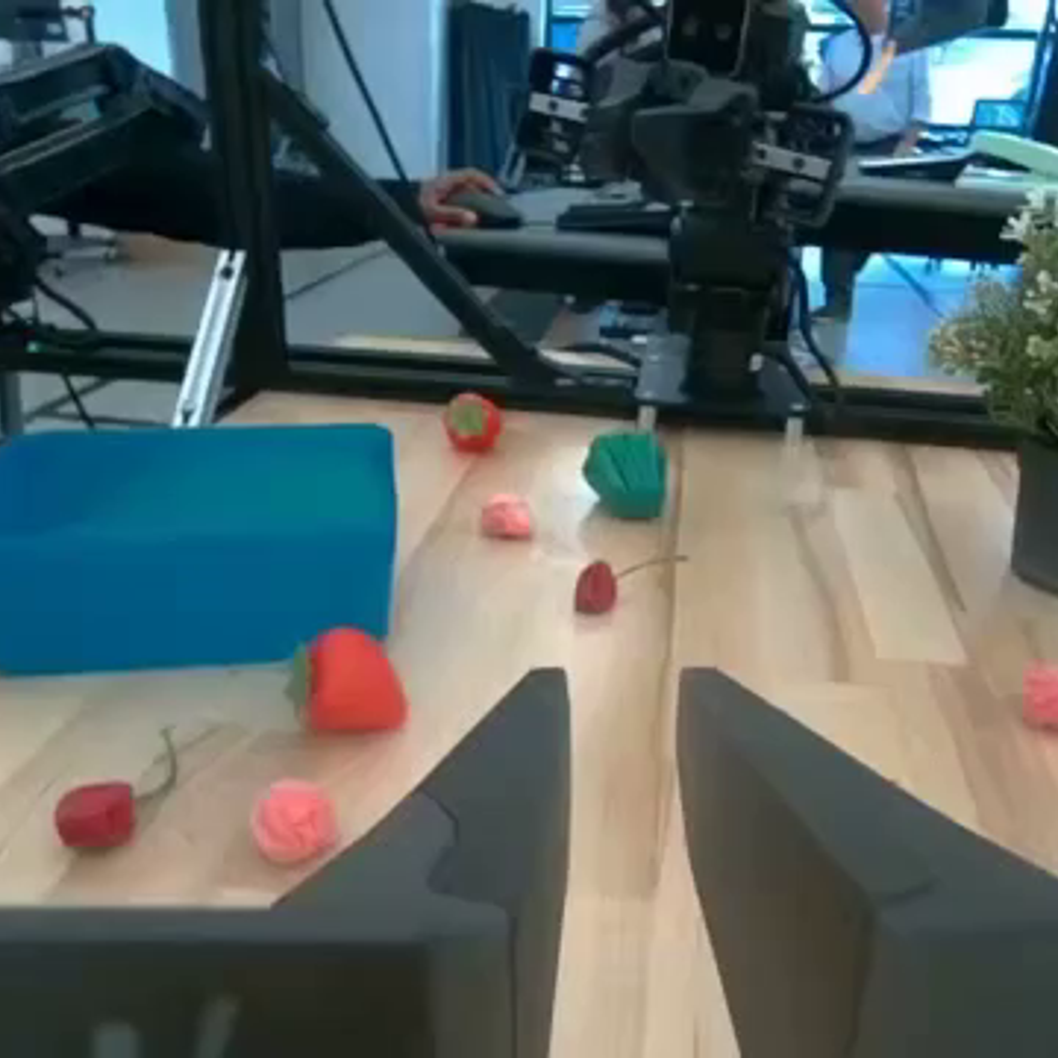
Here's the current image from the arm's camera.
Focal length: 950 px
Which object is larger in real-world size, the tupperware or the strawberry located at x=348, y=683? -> tupperware
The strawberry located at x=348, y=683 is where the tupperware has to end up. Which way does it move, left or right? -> right
